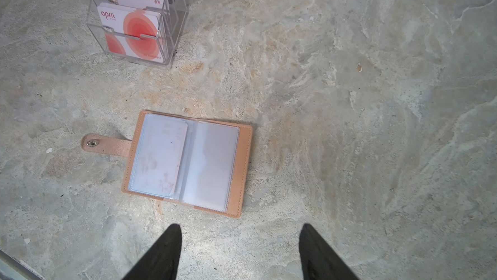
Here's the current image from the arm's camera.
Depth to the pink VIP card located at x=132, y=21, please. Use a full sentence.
The range from the camera to the pink VIP card located at x=132, y=21 is 9.7 inches.
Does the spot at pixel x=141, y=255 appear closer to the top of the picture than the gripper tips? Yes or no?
No.
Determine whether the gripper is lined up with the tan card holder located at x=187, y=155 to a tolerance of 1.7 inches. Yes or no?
no
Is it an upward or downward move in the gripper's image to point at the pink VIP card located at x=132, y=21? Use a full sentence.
For the fingers to point right at the pink VIP card located at x=132, y=21, the wrist-cam view says move up.
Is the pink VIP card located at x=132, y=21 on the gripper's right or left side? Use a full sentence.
In the photo, the pink VIP card located at x=132, y=21 is found to the left of the gripper.
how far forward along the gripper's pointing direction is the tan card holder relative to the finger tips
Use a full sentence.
Depth-wise, along the approach, the tan card holder lies in front of the fingers by 5.6 inches.
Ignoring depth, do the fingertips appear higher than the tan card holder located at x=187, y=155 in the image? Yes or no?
No.
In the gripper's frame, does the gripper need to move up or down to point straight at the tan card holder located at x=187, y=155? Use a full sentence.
For pointing at the tan card holder located at x=187, y=155, the required vertical shift in the gripper's frame is down.
